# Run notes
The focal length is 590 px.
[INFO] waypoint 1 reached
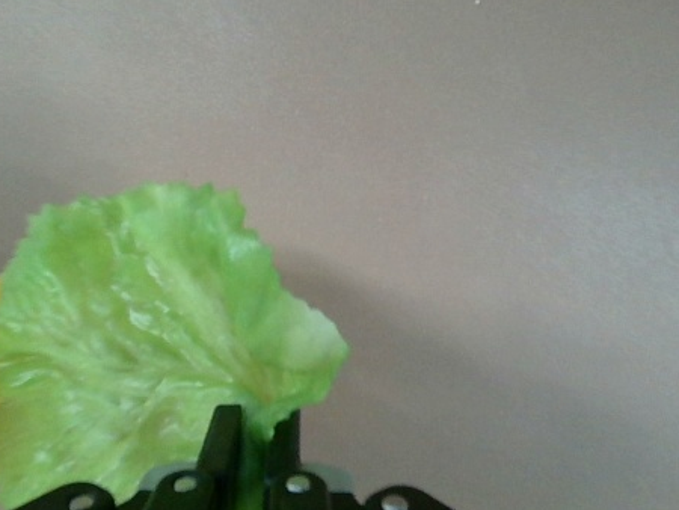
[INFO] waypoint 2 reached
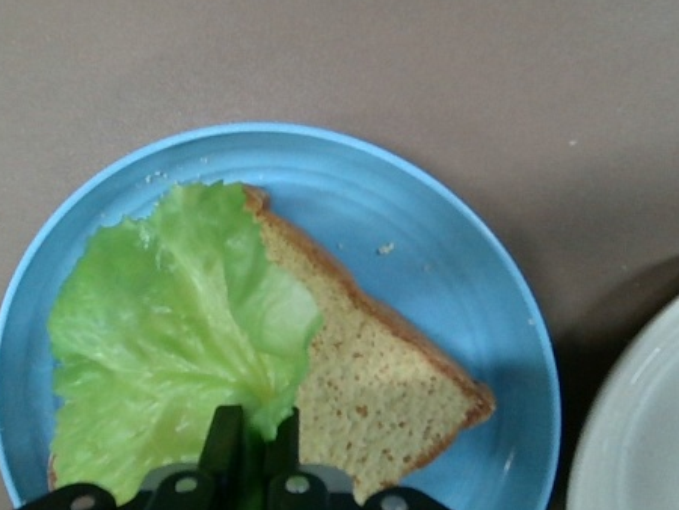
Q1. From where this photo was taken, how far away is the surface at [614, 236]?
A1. 213 millimeters

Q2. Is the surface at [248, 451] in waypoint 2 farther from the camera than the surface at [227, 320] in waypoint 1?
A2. no

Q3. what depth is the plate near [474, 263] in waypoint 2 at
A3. 198 millimeters

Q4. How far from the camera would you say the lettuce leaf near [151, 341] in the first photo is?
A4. 169 millimeters

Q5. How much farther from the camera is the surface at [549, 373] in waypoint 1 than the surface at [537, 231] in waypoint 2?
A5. 57 millimeters

